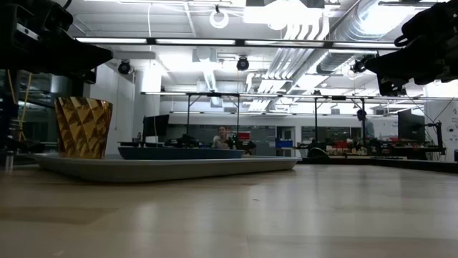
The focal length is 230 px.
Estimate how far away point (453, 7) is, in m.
0.337
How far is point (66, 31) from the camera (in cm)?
41.6
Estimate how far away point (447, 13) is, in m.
0.335
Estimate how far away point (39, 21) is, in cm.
35.6
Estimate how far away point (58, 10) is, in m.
0.377
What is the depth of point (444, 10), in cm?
33.7
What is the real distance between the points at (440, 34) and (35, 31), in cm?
60.3
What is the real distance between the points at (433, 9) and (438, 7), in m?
0.008
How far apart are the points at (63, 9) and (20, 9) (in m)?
0.101
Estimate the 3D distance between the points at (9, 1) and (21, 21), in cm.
10.6
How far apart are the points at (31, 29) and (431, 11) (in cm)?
60.6
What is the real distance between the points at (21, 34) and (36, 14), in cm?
7.7
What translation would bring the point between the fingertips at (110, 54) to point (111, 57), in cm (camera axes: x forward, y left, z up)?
0.1, -0.1, -0.5
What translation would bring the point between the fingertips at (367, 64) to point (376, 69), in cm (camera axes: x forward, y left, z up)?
-0.2, -1.2, -0.8
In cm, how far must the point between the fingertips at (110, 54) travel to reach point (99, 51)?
1.5
